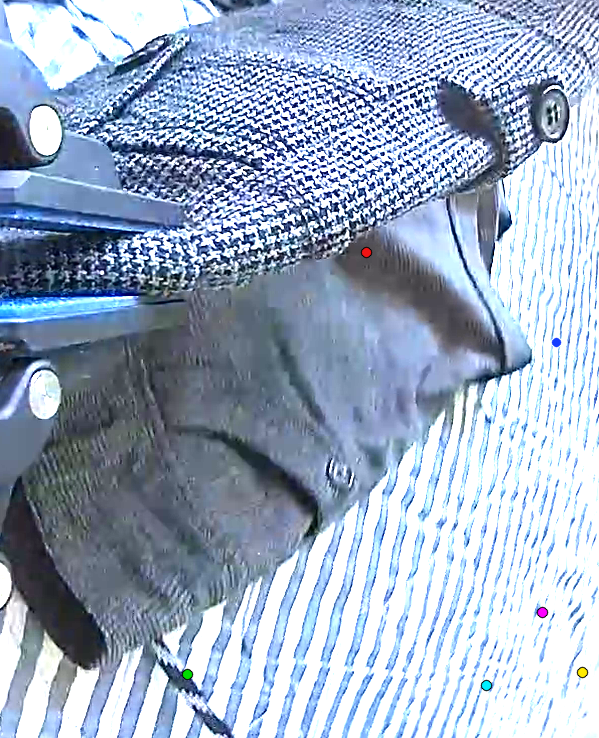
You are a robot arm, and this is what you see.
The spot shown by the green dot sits 12.4 inches from the camera.
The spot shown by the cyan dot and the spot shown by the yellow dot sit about 11.7 inches from each other.
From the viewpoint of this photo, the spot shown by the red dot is 15.3 inches away.
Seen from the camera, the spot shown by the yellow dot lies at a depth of 28.2 inches.
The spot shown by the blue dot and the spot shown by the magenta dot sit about 12.2 inches from each other.
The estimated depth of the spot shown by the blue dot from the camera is 26.2 inches.
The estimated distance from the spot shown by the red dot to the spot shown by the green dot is 11.0 inches.
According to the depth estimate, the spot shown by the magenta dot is 24.2 inches from the camera.
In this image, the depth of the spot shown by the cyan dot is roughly 20.8 inches.
